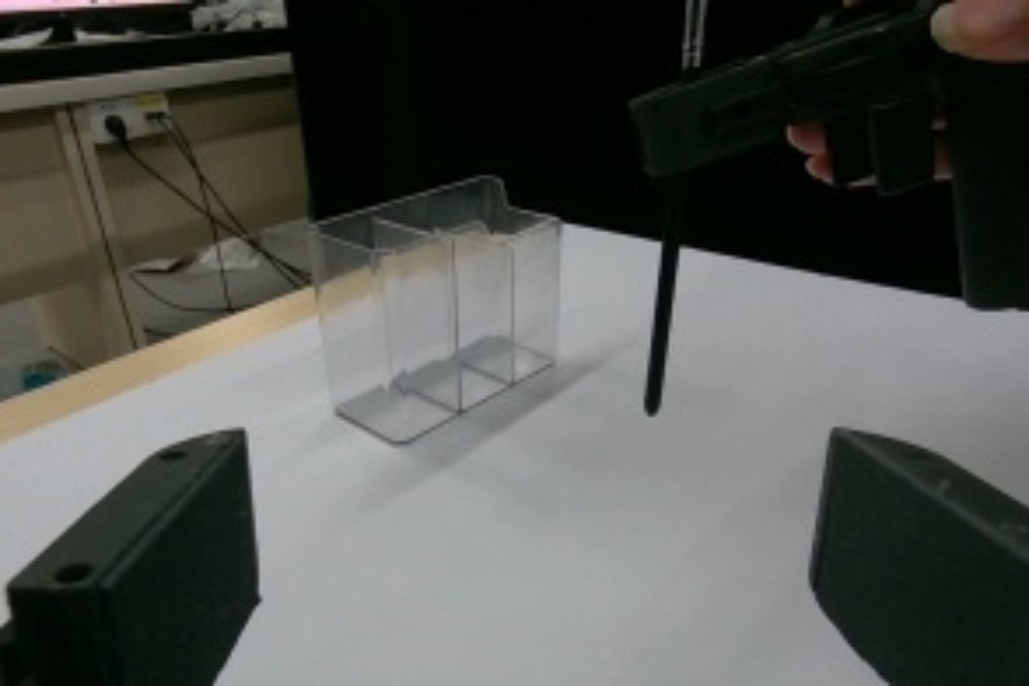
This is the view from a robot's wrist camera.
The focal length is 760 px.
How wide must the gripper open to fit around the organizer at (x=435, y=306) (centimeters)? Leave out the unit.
13.5
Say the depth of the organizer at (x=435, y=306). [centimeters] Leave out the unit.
35.9
